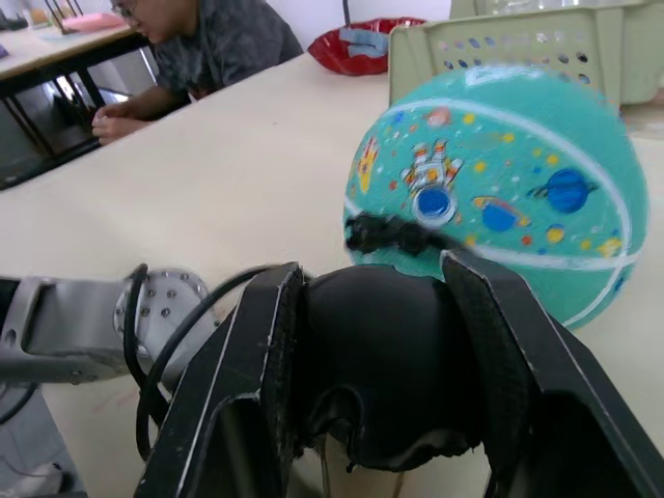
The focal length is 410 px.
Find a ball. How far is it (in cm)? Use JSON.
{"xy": [513, 161], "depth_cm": 18.8}
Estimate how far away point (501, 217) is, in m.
0.189
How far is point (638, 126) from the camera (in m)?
0.425
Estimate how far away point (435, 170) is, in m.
0.203
